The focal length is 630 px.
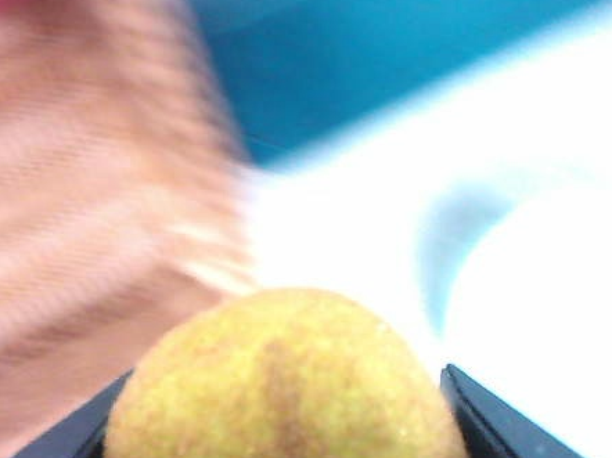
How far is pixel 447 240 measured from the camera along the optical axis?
11.97 inches

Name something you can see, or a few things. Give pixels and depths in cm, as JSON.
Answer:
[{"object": "golden fruit", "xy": [294, 433], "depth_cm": 8.1}]

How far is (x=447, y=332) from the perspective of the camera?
1.006 ft

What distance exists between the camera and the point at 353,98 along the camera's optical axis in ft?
0.954

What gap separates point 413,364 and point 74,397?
0.178 meters

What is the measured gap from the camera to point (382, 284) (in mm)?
300

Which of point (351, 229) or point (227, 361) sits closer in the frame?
point (227, 361)

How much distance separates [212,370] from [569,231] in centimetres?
26.8

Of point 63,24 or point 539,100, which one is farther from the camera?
point 539,100

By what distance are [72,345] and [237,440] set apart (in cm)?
20.5

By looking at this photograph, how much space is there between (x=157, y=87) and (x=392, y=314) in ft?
0.505

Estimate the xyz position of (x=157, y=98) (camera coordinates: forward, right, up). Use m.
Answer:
(0.225, -0.053, 0.047)

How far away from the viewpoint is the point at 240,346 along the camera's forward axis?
0.294 ft

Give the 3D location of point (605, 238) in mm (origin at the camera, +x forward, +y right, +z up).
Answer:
(317, 149, -5)

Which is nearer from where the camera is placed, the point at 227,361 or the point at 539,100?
the point at 227,361

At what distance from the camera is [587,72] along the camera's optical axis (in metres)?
0.309

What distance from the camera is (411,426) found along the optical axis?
86 mm

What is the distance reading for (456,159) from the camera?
30.2cm
